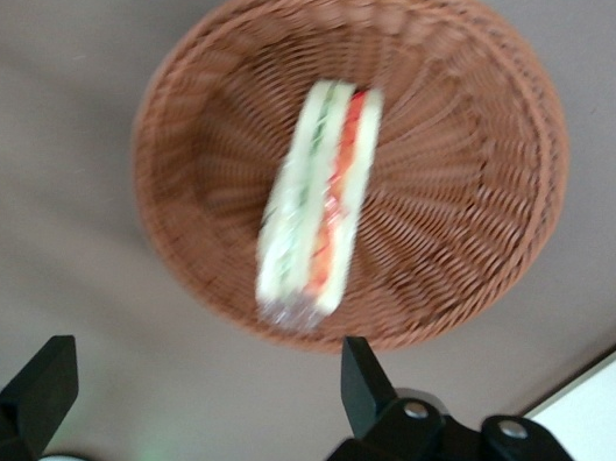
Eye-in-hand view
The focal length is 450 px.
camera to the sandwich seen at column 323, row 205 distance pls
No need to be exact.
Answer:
28 cm
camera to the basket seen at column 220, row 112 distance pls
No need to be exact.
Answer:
34 cm
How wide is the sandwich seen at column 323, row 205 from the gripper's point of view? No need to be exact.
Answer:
6 cm
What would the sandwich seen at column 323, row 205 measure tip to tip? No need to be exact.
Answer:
17 cm
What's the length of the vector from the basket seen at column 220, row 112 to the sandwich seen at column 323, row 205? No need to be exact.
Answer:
12 cm
